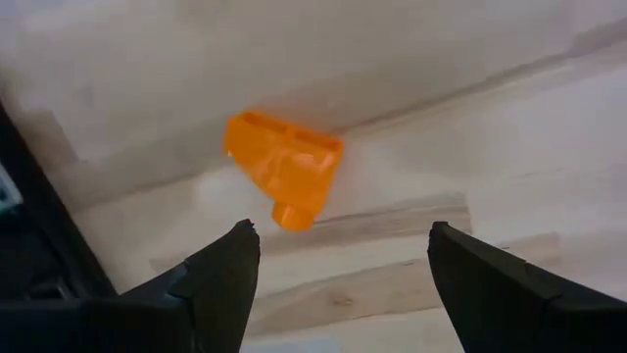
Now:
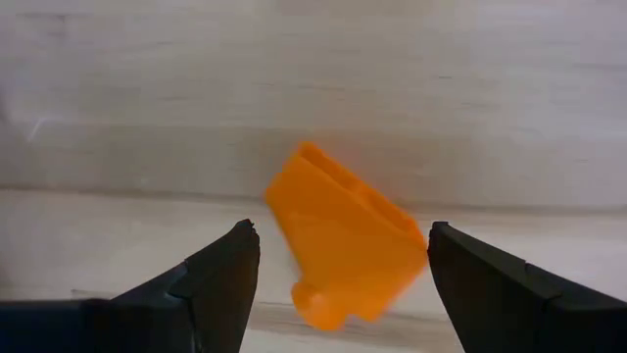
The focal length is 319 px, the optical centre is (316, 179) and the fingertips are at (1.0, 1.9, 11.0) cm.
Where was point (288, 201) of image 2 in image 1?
[245, 155]
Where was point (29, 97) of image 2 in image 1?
[86, 140]
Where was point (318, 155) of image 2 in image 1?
[256, 117]
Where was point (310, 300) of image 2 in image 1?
[284, 213]
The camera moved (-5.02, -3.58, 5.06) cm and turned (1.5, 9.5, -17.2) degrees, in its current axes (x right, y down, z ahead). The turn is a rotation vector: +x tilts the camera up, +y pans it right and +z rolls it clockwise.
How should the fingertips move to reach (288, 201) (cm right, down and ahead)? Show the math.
Match in image 1: (245, 155)
Lens distortion: small
Corrected for the turn = (245, 155) rotated by (-1.5, -9.5, 17.2) degrees = (198, 133)
Shift in x = 198 - 288 = -90 px
Pixels from centre = 198 - 316 = -118 px
Depth = (focal length * move right - pixels from centre * move ahead) / shift = (319 * (-5.02) - (-118) * 5.06) / (-90) = (-1601.38 - (-597.08)) / (-90) = -1004.3 / (-90) = 11.2 cm
Right of the camera = (x - centre x) * depth / focal length = (288 - 316) * 11.2 / 319 = -1.0 cm
Down from the camera = (y - centre y) * depth / focal length = (201 - 179) * 11.2 / 319 = 0.8 cm
Offset = (right, down, depth) - fingertips = (-1.0, 0.8, 11.2) - (1.0, 1.9, 11.0) = (-2.0, -1.1, 0.2) cm
Between the fingers? maybe
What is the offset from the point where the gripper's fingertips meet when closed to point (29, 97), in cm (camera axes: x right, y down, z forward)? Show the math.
Match in image 1: (86, 140)
Lens distortion: small
Corrected for the turn = (86, 140) rotated by (-1.5, -9.5, 17.2) degrees = (22, 59)
Shift in y = 59 - 97 = -38 px
Pixels from centre = 59 - 179 = -120 px
Depth = (focal length * move down - pixels from centre * move ahead) / shift = (319 * (-3.58) - (-120) * 5.06) / (-38) = (-1142.02 - (-607.2)) / (-38) = -534.82 / (-38) = 14.1 cm
Right of the camera: about -12.9 cm
Down from the camera: about -3.7 cm
Offset = (right, down, depth) - fingertips = (-12.9, -3.7, 14.1) - (1.0, 1.9, 11.0) = (-13.9, -5.6, 3.1) cm
Between the fingers? no
